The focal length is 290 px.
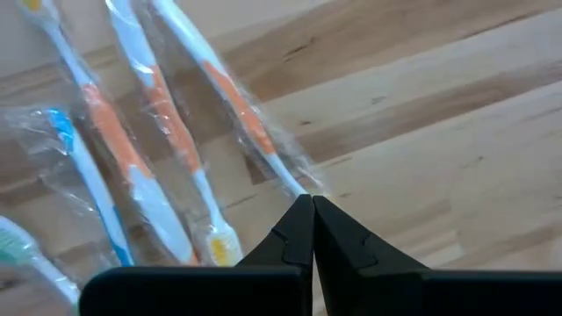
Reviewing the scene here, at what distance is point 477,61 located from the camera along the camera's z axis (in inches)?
6.86

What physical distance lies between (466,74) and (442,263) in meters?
0.121

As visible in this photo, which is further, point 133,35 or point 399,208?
point 399,208

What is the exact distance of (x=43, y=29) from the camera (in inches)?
5.73

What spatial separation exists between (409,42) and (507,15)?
0.067 metres

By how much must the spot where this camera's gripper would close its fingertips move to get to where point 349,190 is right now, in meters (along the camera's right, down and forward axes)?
(0.030, -0.001, 0.062)

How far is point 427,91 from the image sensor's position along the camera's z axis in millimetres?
172

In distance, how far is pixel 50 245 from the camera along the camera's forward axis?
15.5 centimetres

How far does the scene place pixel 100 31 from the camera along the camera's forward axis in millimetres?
148

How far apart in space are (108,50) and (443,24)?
0.630 ft

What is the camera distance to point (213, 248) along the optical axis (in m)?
0.161

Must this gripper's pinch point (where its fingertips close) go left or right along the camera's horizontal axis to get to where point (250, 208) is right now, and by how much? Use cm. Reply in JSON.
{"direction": "left", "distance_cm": 2.9}

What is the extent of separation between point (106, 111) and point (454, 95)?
0.201 metres

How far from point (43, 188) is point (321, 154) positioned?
6.07 inches

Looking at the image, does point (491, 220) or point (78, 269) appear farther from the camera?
point (491, 220)

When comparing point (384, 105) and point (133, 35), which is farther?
point (384, 105)

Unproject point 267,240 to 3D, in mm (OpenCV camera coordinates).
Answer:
(-4, 19, 69)

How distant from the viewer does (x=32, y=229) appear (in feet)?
0.502

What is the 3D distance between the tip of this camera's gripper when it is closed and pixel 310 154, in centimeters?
6.2

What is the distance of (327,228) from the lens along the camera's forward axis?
0.076 m

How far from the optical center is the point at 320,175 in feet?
0.554

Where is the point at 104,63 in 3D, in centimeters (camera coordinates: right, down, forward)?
(-9.5, -5.1, 15.0)

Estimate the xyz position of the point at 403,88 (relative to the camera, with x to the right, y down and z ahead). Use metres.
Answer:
(0.073, -0.043, 0.170)

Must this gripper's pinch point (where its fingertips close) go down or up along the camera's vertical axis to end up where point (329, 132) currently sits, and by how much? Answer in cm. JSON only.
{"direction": "up", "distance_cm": 3.6}

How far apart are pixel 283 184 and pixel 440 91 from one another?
0.112 m
